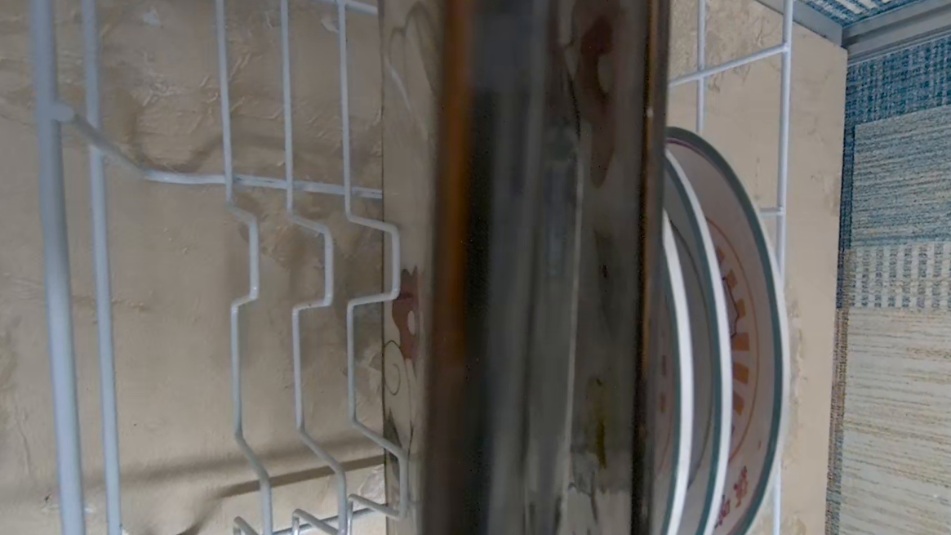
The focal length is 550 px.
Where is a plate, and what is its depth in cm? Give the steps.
Location: (751, 294)
Opposite edges: (719, 154), (749, 528)
Span in pixels = √((749 - 719)² + (528 - 154)²) = 375 px
Real span ≈ 12.5 cm
Depth = focal length · real span / span in pixels = 550 · 12.5 / 375 = 18.3 cm
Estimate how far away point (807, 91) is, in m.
0.536
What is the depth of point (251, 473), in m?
0.262
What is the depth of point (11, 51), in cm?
20.5
